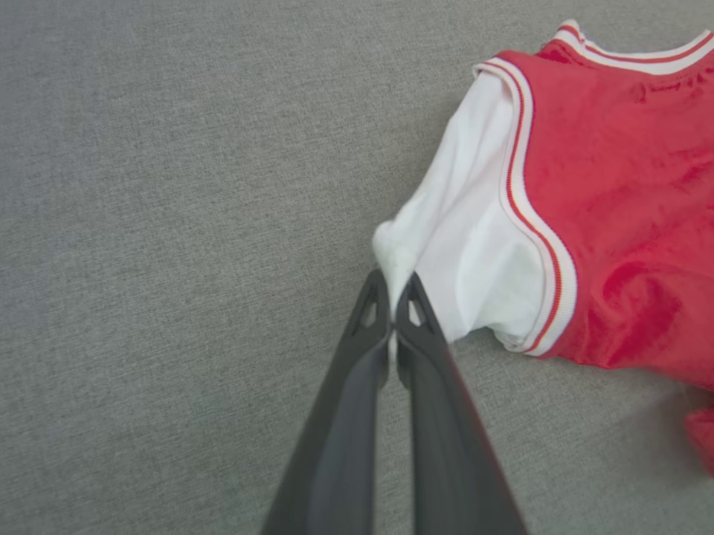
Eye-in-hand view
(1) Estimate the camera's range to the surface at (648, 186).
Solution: The camera is 19 cm from the surface at (648, 186).
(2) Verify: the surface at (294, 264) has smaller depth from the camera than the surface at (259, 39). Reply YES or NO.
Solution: YES
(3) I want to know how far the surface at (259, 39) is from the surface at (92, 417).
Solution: Roughly 21 cm in a straight line.
